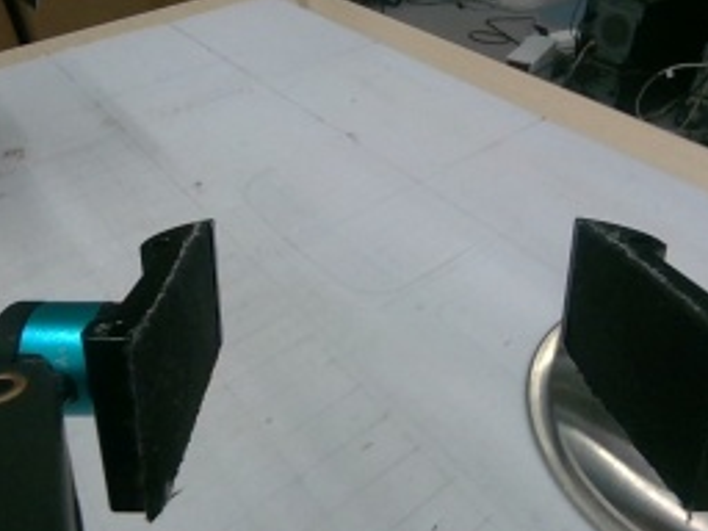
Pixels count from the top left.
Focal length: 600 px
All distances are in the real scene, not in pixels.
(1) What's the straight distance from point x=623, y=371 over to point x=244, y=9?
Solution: 65.3cm
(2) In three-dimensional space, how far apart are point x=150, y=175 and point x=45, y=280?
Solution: 11.0cm
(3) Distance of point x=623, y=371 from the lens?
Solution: 8.8cm
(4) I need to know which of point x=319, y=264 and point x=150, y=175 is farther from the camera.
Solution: point x=150, y=175
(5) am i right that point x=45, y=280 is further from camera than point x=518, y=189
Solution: nope
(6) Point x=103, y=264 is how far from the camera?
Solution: 34.5cm
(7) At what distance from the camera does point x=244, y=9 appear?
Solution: 64.6cm
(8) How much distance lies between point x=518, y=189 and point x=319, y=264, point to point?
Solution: 14.2cm
